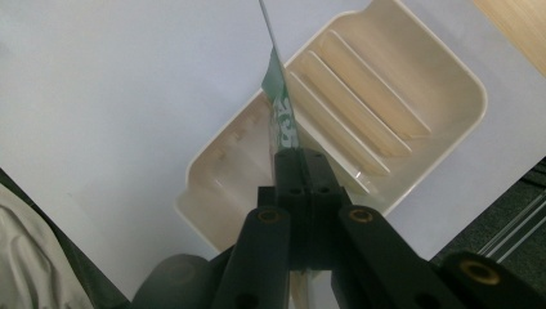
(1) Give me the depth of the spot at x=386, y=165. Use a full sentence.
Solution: The distance from the camera to the spot at x=386, y=165 is 10.5 inches.
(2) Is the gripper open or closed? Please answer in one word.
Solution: Closed
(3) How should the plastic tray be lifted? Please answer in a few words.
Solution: Gently, by its rim.
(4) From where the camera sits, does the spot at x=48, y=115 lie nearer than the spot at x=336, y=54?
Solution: No.
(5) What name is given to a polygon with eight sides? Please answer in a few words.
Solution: An octagon.
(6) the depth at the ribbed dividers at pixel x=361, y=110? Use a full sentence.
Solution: In camera coordinates, the ribbed dividers at pixel x=361, y=110 has a depth of 10.2 inches.
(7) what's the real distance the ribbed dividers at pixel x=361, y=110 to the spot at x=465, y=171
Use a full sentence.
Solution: Taking depth into account, the ribbed dividers at pixel x=361, y=110 and the spot at x=465, y=171 are 5.7 inches apart.
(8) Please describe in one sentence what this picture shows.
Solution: A dark robotic gripper holds a thin item with green and white markings above a cream-coloured plastic tray with raised dividers, which rests on a white surface.
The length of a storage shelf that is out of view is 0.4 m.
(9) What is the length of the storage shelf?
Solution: The storage shelf is 0.4 m long.
